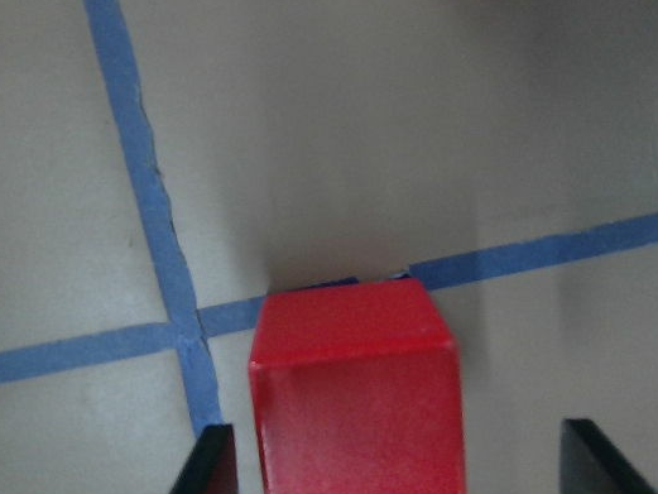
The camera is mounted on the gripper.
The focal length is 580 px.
Seen from the camera, the point at (x=210, y=134) lies at a depth of 7 inches.
Seen from the camera, the point at (x=38, y=215) lies at a depth of 7 inches.
Seen from the camera, the point at (x=297, y=447) lies at a depth of 5 inches.
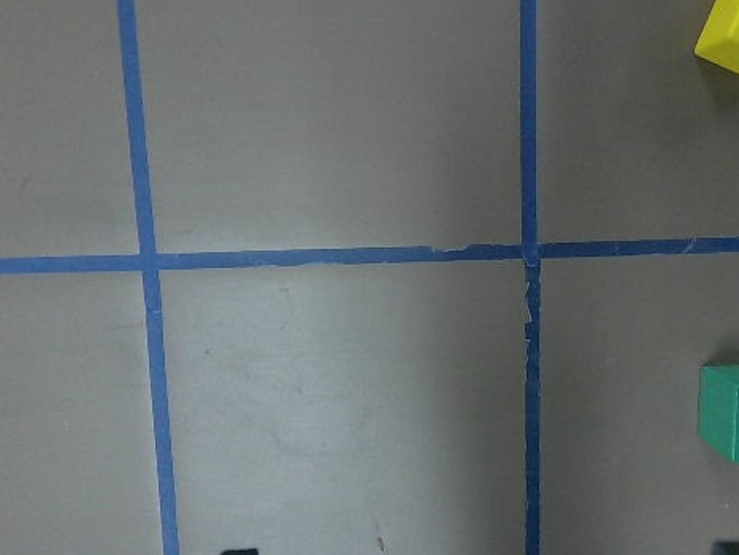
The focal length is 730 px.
Seen from the camera, the point at (x=283, y=543) lies at a depth of 20 inches.
Seen from the camera, the point at (x=26, y=80) lies at a depth of 18 inches.
Seen from the camera, the point at (x=317, y=262) lies at a depth of 19 inches.
